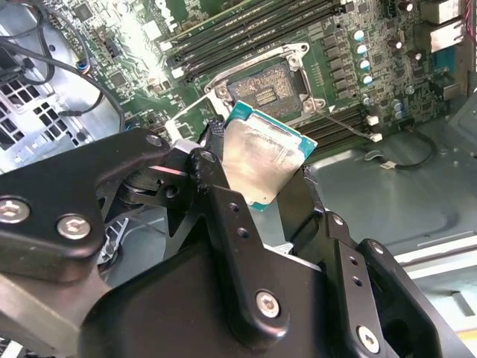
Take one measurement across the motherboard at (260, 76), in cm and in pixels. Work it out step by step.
Actual size ≈ 33.1 cm
Opposite edges: (92, 76), (466, 76)
Size in the image = 466 - 92 = 374 px
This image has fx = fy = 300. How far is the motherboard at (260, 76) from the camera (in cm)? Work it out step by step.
Distance = focal length × actual size / size in the image = 300 × 33.1 / 374 = 26.6 cm
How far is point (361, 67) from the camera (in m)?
0.260
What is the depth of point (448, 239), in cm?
19.8
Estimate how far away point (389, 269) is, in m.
0.100
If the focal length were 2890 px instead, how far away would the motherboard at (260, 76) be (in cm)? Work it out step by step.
Distance = focal length × actual size / size in the image = 2890 × 33.1 / 374 = 255.8 cm
